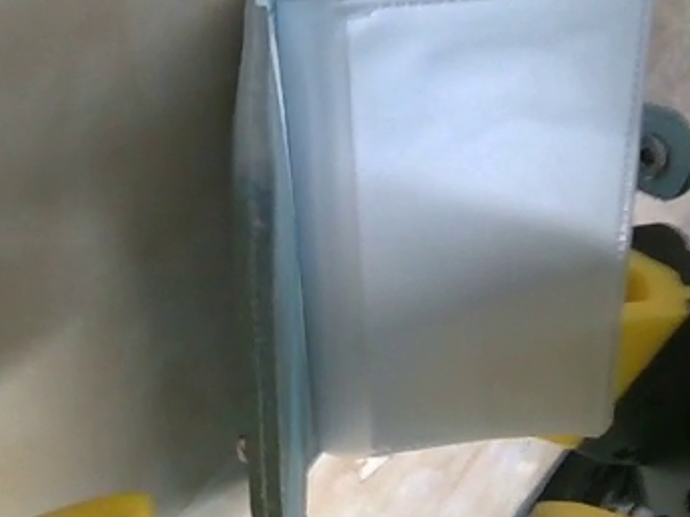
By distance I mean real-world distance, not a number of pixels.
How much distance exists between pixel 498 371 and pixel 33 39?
0.098 metres

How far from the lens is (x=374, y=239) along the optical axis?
0.130 meters

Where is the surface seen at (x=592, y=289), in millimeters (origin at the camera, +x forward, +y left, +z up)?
(142, -45, -6)

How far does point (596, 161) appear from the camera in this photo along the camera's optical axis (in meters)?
0.128

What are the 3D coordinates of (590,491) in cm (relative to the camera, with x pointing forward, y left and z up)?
(38.0, -11.8, -11.2)

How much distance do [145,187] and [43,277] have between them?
0.021 meters

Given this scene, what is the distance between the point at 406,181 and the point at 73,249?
5.2 cm

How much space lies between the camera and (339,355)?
140 millimetres

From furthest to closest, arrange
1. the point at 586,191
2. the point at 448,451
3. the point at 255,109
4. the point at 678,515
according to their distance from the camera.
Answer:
1. the point at 448,451
2. the point at 678,515
3. the point at 586,191
4. the point at 255,109

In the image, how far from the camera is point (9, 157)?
0.100 metres

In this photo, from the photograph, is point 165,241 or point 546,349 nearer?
point 165,241

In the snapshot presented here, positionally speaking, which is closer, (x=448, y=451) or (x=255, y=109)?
(x=255, y=109)

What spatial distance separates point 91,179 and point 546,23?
7.0cm

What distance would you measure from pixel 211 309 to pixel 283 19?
0.173 feet

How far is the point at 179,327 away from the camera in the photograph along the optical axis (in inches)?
5.30

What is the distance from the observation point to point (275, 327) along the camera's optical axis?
11.1 centimetres

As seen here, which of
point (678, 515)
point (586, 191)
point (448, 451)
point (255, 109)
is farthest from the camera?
point (448, 451)

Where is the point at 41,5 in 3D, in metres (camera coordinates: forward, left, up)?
(0.098, 0.038, 0.032)

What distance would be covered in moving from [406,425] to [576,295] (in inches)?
1.56

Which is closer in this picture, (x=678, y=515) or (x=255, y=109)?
(x=255, y=109)

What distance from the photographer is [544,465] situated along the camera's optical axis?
33.6cm

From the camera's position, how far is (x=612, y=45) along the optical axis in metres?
0.119

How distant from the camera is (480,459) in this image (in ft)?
0.892
